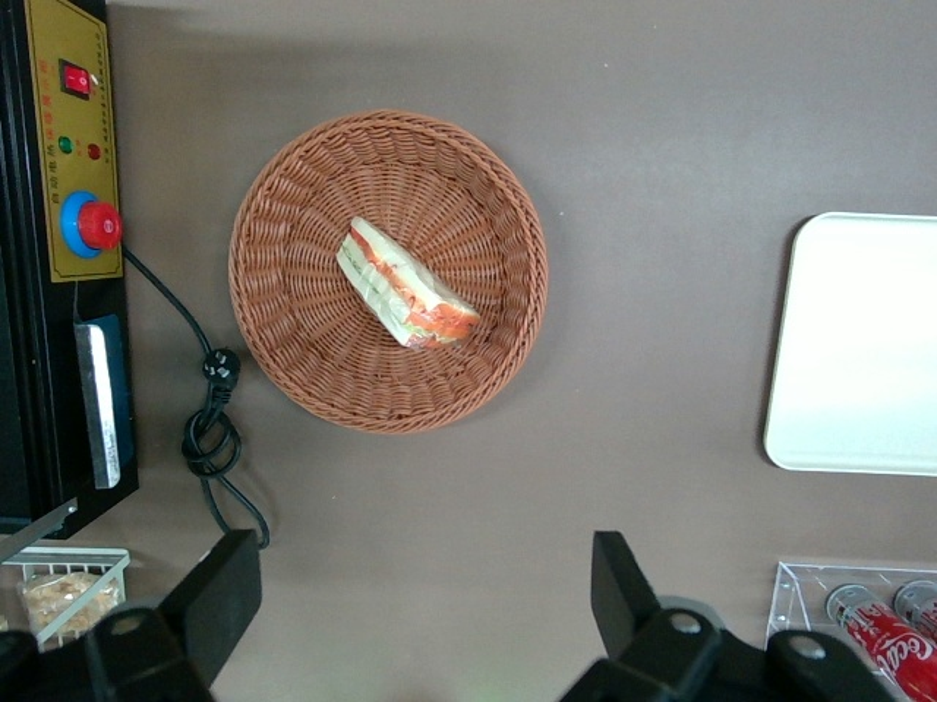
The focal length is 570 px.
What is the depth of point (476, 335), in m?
0.56
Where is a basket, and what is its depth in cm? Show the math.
Pixel: (407, 171)
Edge pixels: (387, 111), (387, 432)
Span in the image = 432 - 111 = 321 px
Physical span ≈ 28.9 cm
Depth = focal length * physical span / span in the image = 570 * 28.9 / 321 = 51.3 cm
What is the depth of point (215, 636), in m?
0.12
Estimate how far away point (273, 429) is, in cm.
60.2
